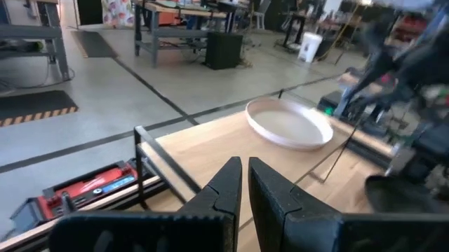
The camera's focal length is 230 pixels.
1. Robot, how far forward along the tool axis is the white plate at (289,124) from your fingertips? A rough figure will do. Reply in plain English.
The approach depth from the fingertips to the white plate at (289,124) is about 15 inches.
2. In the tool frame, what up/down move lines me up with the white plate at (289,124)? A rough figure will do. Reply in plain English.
The gripper's vertical error to the white plate at (289,124), expressed in its own frame, is 4 inches down.
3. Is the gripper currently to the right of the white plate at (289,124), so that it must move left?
no
